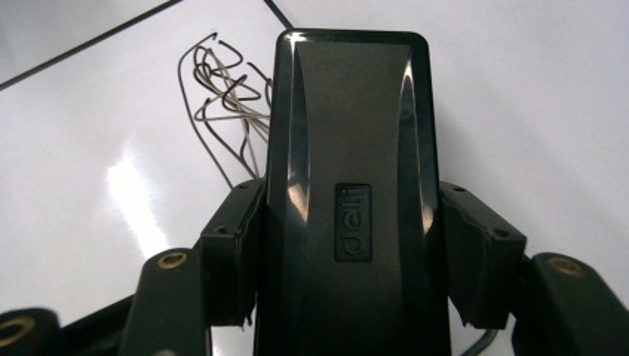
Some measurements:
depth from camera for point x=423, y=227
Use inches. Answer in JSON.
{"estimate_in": 3.0}
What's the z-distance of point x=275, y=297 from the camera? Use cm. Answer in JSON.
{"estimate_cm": 7.2}
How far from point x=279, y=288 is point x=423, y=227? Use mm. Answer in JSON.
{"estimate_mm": 36}
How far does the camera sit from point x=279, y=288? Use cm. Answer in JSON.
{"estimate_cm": 7.3}
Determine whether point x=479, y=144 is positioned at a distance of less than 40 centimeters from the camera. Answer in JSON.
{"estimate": true}
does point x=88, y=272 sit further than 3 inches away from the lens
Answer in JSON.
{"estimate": true}
